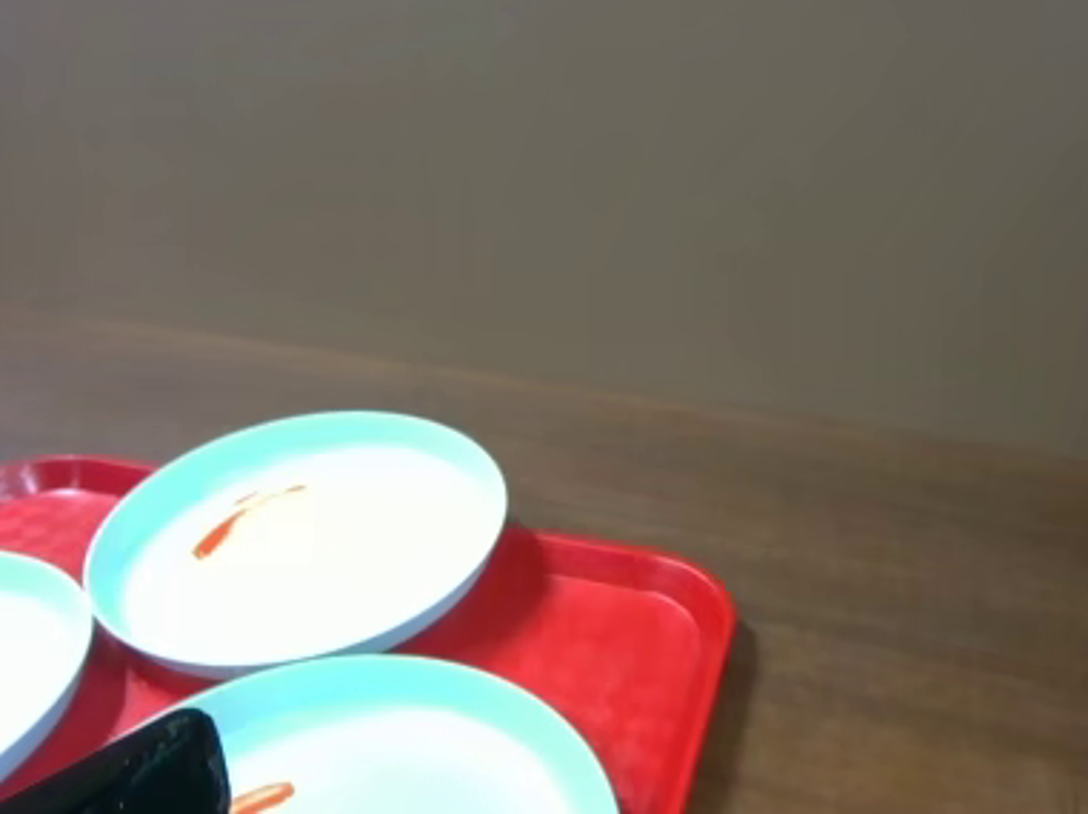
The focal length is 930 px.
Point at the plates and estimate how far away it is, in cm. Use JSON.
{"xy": [295, 535], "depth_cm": 44.1}
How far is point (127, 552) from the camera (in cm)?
41.2
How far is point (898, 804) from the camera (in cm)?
33.0
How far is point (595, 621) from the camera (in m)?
0.415
